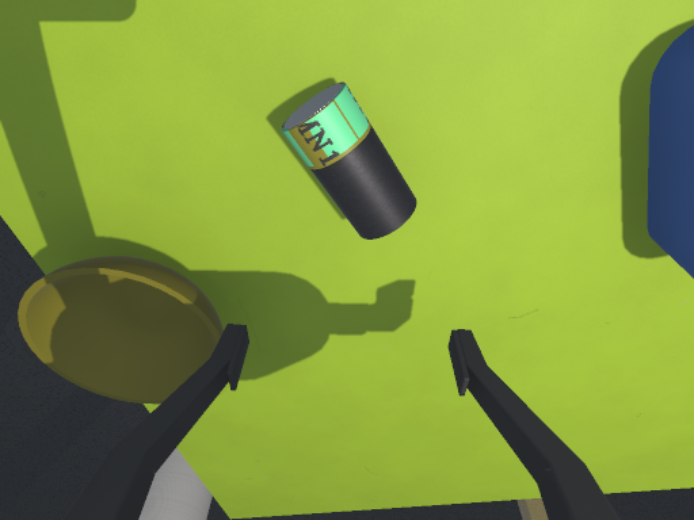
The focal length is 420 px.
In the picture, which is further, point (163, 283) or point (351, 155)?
point (163, 283)

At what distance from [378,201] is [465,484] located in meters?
0.269

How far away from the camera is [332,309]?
8.25 inches

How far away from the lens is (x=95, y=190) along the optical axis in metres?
0.171

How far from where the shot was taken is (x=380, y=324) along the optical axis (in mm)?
216

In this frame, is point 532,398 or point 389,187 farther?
point 532,398

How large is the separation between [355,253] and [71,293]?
130 millimetres

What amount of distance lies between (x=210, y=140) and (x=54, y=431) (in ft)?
6.061

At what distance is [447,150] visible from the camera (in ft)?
0.525

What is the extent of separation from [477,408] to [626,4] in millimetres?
215

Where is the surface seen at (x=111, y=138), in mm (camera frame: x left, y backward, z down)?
(89, -158, -46)

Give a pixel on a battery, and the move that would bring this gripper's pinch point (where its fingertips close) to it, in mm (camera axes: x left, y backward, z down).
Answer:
(350, 161), offset (0, 27, -61)

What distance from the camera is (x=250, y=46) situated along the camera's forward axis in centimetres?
13.9

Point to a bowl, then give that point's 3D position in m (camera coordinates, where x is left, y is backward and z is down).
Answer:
(119,327), at (0.115, -0.211, 0.034)

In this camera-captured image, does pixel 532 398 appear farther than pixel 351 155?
Yes

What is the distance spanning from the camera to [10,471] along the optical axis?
67.65 inches

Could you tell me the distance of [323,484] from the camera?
1.042 feet

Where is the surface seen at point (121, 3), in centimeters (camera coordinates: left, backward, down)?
(7.1, -13.2, -8.1)

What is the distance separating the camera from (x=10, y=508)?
1919mm
